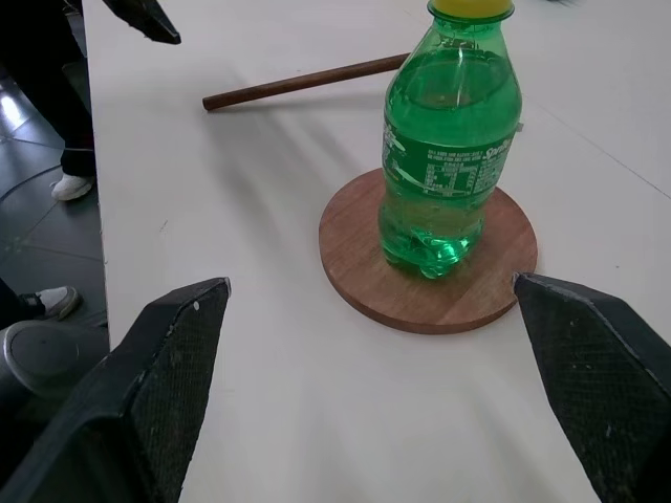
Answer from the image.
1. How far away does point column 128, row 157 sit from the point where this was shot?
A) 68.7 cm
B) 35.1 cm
B) 35.1 cm
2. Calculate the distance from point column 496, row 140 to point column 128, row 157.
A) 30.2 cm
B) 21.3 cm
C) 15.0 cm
A) 30.2 cm
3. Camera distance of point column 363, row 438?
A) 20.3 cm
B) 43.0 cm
A) 20.3 cm
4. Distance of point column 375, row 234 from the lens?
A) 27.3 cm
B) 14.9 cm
A) 27.3 cm
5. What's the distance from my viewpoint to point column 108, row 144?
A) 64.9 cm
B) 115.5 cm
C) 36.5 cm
C) 36.5 cm
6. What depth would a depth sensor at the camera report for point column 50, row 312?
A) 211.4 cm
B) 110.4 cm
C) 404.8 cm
B) 110.4 cm
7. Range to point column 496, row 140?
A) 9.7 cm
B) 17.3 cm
B) 17.3 cm
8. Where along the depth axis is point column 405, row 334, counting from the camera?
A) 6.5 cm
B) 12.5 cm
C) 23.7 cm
C) 23.7 cm
